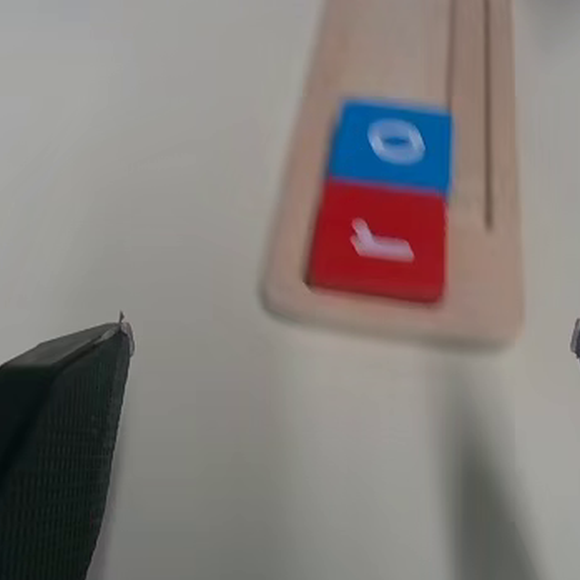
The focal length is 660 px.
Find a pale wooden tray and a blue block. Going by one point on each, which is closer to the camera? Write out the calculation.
Pale wooden tray: pixel (419, 12), depth ≈ 20.9 cm
Blue block: pixel (389, 142), depth ≈ 16.4 cm
Depths: 16.4 < 20.9
Closer: blue block
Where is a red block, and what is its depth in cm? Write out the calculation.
Position in the image: (378, 245)
Edges: (315, 232), (445, 251)
Size in the image = √((445 − 315)² + (251 − 232)²) = 131 px
Actual size ≈ 3.0 cm
Distance = focal length × actual size / size in the image = 660 × 3.0 / 131 = 15.1 cm
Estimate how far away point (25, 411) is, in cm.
7.0
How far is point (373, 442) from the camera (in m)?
0.13
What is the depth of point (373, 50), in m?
0.20
